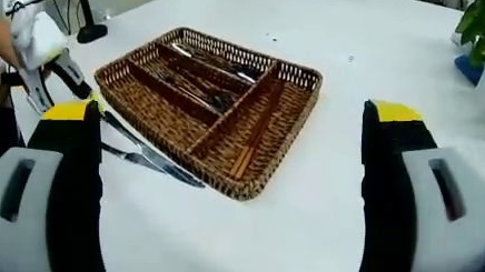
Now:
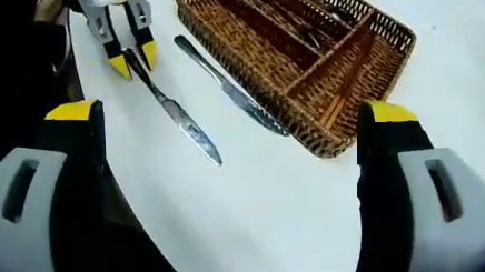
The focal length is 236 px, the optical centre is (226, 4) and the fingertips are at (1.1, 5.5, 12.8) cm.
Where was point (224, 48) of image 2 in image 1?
[137, 121]
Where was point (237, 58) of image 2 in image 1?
[148, 129]
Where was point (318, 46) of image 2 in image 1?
[222, 105]
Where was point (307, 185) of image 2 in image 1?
[230, 226]
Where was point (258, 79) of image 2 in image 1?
[167, 144]
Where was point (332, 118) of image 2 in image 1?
[242, 166]
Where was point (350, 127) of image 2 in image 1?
[263, 171]
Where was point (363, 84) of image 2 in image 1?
[273, 131]
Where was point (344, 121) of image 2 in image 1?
[256, 166]
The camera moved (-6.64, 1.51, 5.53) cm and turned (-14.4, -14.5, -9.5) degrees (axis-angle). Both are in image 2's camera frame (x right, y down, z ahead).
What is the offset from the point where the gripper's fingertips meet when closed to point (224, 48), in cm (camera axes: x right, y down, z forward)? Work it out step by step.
Same point in image 1: (137, 121)
Lens distortion: too large to triangulate
Depth by eye ~ 30.7 cm
Right of the camera = (x - centre x) * depth / focal length = (224 - 226) * 30.7 / 236 = -0.3 cm
Down from the camera = (y - centre y) * depth / focal length = (48 - 4) * 30.7 / 236 = 5.7 cm
Offset = (right, down, depth) - fingertips = (-0.3, 5.7, 30.7) - (1.1, 5.5, 12.8) = (-1.4, 0.2, 17.9) cm
If I closed now, would that point be between the fingertips? no
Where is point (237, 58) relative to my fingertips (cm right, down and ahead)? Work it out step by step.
Same point in image 1: (148, 129)
Lens distortion: too large to triangulate
Depth by eye ~ 28.7 cm
Right of the camera = (x - centre x) * depth / focal length = (237 - 226) * 28.7 / 236 = 1.3 cm
Down from the camera = (y - centre y) * depth / focal length = (58 - 4) * 28.7 / 236 = 6.6 cm
Offset = (right, down, depth) - fingertips = (1.3, 6.6, 28.7) - (1.1, 5.5, 12.8) = (0.2, 1.1, 15.9) cm
If I closed now, would that point be between the fingertips? no
